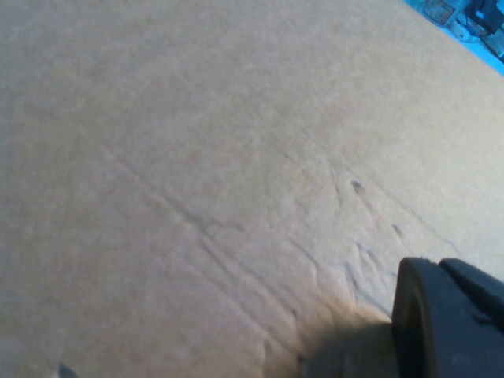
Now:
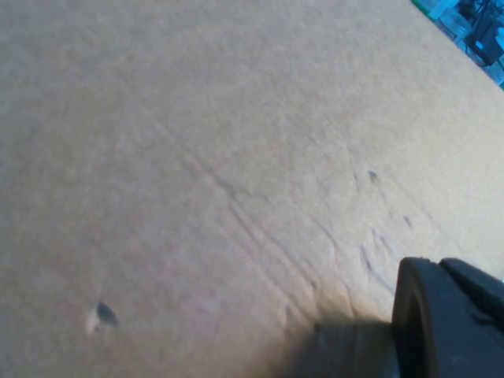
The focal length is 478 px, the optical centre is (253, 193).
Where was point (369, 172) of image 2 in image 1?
[352, 182]
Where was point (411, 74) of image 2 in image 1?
[396, 71]
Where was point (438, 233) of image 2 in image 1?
[432, 238]
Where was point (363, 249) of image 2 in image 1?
[348, 267]
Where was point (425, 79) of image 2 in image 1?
[412, 75]
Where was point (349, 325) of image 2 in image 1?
[334, 352]
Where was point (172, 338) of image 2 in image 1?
out of view
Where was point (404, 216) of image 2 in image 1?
[393, 225]
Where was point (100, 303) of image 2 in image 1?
[61, 365]
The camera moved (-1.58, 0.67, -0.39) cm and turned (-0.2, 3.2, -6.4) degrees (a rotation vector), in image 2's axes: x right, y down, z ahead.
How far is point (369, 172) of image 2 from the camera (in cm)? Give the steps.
Match in image 1: (352, 182)
Lens distortion: small
With the camera's turn undone = (352, 182) rotated by (0.2, -3.2, 6.4) degrees = (325, 190)
Shift in x = 325 - 369 = -44 px
Pixels from centre = 325 - 253 = 72 px
Depth = (focal length × move right - pixels from centre × move ahead) / shift = (478 × (-1.58) - 72 × (-0.39)) / (-44) = (-755.24 - (-28.08)) / (-44) = -727.16 / (-44) = 16.5 cm
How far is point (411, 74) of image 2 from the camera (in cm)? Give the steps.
Match in image 1: (396, 71)
Lens distortion: small
With the camera's turn undone = (396, 71) rotated by (0.2, -3.2, 6.4) degrees = (380, 86)
Shift in x = 380 - 411 = -31 px
Pixels from centre = 380 - 253 = 127 px
Depth = (focal length × move right - pixels from centre × move ahead) / shift = (478 × (-1.58) - 127 × (-0.39)) / (-31) = (-755.24 - (-49.53)) / (-31) = -705.71 / (-31) = 22.8 cm
